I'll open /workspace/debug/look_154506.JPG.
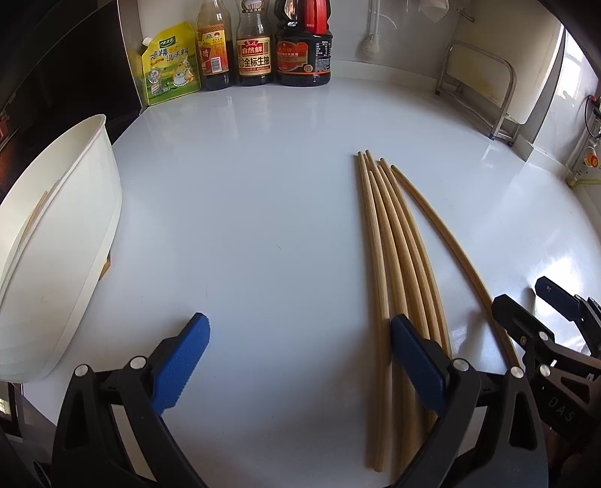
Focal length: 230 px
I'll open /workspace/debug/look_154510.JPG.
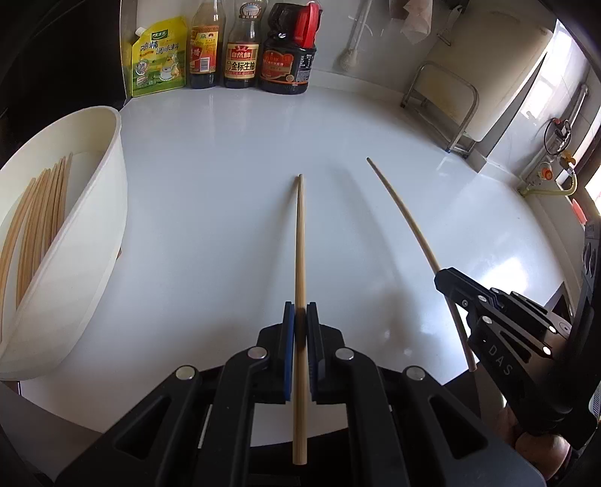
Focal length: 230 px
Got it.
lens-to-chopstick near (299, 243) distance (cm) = 15.8
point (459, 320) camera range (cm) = 13.7
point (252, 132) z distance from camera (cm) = 26.7
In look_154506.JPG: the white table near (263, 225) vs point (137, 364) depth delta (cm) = 9.1
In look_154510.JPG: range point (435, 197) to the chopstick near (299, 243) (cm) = 23.0
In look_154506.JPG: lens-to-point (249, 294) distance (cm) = 12.6
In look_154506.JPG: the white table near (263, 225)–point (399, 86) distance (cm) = 47.9
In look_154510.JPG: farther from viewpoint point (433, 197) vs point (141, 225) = point (433, 197)
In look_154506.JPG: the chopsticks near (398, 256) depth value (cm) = 13.9
